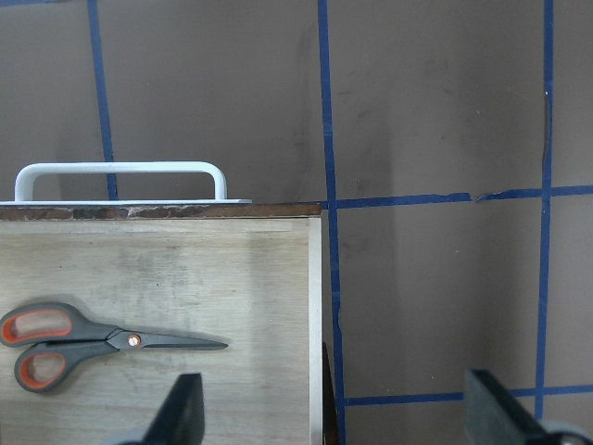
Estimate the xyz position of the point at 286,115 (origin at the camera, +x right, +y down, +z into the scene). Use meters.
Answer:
(-0.016, -0.114, 0.467)

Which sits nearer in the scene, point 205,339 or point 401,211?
point 205,339

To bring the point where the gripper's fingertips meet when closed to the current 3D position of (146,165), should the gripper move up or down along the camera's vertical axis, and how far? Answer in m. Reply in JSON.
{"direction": "up", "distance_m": 0.103}

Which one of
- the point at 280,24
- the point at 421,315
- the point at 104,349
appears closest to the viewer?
the point at 104,349

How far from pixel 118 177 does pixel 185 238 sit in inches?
6.44

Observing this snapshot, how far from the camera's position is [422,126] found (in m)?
0.468

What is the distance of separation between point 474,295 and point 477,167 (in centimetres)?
14.7

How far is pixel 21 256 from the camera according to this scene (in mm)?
375

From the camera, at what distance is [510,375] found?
50.6 centimetres

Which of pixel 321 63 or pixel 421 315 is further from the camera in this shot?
pixel 421 315

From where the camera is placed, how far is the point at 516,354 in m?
0.503

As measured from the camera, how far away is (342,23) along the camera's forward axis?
0.453 meters

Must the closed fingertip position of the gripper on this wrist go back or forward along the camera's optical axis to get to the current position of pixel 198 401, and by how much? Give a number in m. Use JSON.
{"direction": "back", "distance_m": 0.021}

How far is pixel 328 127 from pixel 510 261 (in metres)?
0.258

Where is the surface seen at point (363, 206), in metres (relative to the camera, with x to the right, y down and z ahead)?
(0.069, -0.015, 0.481)

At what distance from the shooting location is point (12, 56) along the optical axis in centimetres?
46.1

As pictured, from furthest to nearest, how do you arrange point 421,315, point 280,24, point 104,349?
point 421,315
point 280,24
point 104,349

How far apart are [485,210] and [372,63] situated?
20.5 centimetres

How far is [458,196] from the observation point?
47.8cm

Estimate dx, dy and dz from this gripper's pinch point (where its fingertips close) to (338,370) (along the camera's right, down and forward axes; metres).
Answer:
(0.033, 0.118, 0.349)

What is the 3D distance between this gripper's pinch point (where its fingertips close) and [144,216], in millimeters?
203

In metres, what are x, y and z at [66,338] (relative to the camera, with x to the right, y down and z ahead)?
(-0.202, 0.102, 0.367)

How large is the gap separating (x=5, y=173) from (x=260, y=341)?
35.4 cm

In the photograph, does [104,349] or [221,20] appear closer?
[104,349]

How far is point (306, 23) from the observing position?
17.85 inches

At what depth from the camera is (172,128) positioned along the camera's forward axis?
1.545 ft

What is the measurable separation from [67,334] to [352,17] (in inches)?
16.23
